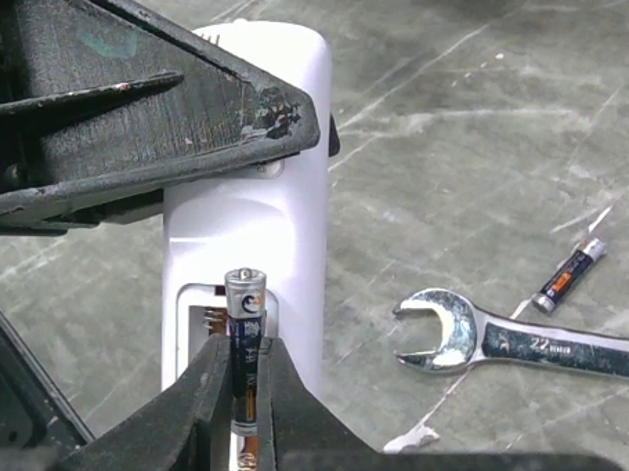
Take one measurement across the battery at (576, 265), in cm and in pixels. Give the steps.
Actual size ~ 4.5 cm
Opposite edges: (537, 309), (599, 240)
Size in the image = sqrt((599 - 537)**2 + (309 - 240)**2) = 93 px
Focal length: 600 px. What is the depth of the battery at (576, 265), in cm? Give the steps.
Depth = focal length * actual size / size in the image = 600 * 4.5 / 93 = 29.0 cm
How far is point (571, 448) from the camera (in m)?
0.266
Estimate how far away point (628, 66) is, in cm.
31.7
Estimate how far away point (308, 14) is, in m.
0.403
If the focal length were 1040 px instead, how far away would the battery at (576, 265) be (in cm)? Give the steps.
Depth = focal length * actual size / size in the image = 1040 * 4.5 / 93 = 50.3 cm
